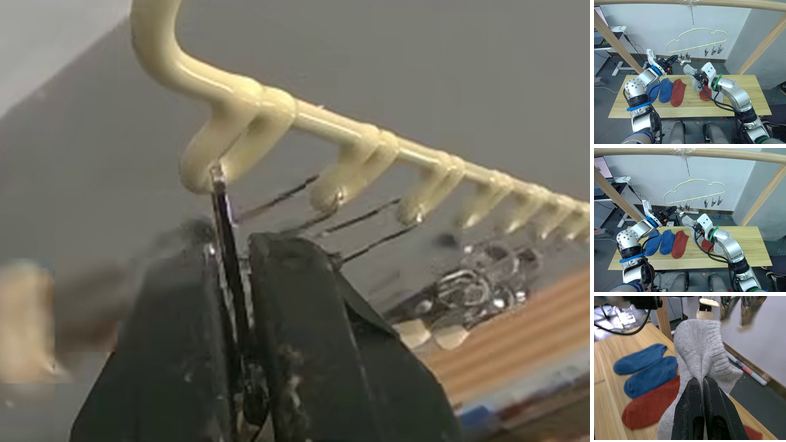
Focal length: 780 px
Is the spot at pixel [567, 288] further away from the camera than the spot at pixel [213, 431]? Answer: Yes
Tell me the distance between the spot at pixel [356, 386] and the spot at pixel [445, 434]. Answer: 1 cm
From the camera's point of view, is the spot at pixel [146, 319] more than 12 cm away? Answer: No
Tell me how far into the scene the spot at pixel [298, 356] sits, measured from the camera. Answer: 7 cm
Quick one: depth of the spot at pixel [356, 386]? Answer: 7 cm
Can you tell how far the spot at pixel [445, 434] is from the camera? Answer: 7 cm
